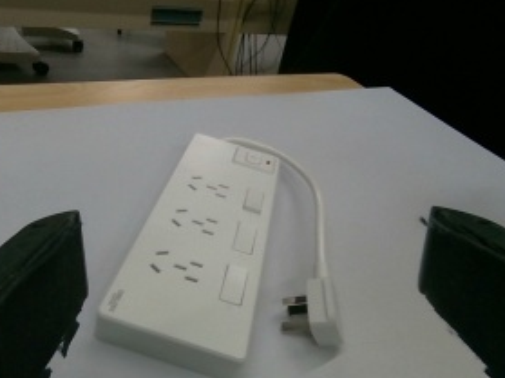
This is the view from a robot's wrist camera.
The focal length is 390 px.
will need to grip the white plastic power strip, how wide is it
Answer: 83 millimetres
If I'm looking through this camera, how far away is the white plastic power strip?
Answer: 223 millimetres
